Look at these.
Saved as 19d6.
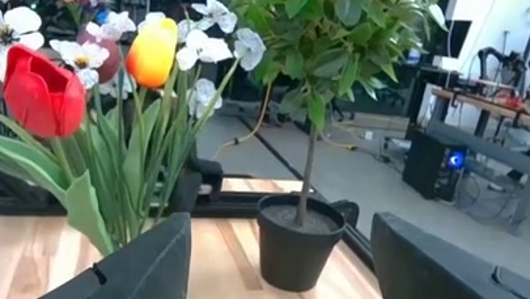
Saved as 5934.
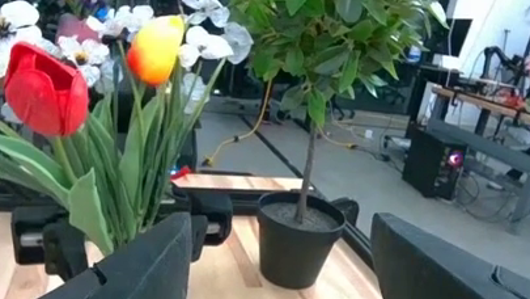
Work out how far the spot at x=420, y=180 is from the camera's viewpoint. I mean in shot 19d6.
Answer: Approximately 3.70 meters.
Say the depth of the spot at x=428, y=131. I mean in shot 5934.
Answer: It's roughly 3.73 meters from the lens.
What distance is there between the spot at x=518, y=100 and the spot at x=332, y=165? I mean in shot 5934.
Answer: I get 1.62 meters.
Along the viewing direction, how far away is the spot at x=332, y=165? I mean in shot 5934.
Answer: About 4.00 meters from the camera.
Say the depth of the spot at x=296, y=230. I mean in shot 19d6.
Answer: Roughly 0.53 meters from the viewpoint.
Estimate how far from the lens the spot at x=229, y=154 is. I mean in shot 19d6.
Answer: Maybe 3.70 meters.
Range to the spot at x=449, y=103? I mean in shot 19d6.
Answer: Estimated at 3.86 meters.
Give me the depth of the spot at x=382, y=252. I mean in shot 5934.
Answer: I'd say 0.10 meters.
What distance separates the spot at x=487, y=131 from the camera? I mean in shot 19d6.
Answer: Somewhere near 3.76 meters.
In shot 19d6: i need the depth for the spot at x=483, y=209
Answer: Depth: 3.45 meters.
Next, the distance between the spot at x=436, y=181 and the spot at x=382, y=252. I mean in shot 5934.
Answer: Roughly 3.74 meters in a straight line.
